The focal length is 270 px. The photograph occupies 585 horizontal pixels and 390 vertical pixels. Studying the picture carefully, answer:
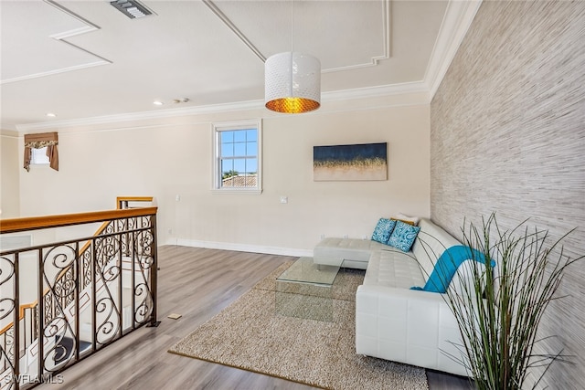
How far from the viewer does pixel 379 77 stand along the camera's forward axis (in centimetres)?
391

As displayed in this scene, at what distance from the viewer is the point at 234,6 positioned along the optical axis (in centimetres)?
240

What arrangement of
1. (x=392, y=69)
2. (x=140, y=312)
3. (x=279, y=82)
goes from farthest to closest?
(x=392, y=69) → (x=140, y=312) → (x=279, y=82)

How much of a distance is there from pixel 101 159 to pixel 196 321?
220 inches

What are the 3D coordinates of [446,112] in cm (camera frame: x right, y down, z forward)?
(178, -95, 310)

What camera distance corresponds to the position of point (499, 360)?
104cm

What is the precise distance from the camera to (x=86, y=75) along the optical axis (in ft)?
12.8

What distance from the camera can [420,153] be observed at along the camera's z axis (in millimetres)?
4188

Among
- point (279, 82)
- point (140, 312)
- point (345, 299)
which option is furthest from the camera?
point (345, 299)

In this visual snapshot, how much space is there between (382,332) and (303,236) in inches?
119

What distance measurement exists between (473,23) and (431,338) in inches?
96.2

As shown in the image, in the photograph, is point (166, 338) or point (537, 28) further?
point (166, 338)

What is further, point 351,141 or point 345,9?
point 351,141

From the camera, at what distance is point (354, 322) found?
2.44 metres

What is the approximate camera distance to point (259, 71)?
12.3 feet

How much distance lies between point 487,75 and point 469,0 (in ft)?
2.46

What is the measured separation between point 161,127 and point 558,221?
245 inches

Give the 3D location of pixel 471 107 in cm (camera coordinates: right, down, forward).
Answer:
(151, -74, 227)

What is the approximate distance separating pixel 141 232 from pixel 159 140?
3.90 metres

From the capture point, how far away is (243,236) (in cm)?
519

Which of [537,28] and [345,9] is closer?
[537,28]

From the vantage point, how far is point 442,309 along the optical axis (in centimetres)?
167

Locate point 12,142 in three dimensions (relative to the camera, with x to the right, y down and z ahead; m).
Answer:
(-7.27, -1.35, 6.95)
